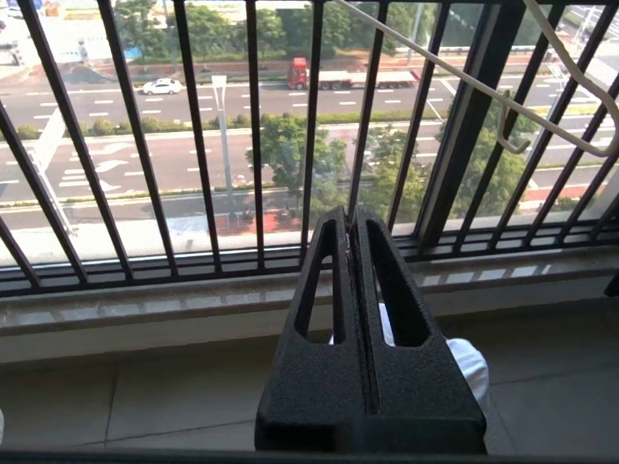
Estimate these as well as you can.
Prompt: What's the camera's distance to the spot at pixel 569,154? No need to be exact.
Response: 1206 mm.

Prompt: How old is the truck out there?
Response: I can't tell the truck's age from this photo.

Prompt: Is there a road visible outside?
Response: Yes, there is.

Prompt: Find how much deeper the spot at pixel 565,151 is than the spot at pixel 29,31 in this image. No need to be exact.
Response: 435 mm.

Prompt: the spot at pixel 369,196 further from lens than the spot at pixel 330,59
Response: Yes.

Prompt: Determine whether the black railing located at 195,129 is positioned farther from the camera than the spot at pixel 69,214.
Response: No.

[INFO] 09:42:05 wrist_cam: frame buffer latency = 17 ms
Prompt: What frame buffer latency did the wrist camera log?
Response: The logged frame buffer latency was 17 ms.

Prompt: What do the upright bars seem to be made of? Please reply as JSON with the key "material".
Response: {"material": "metal"}

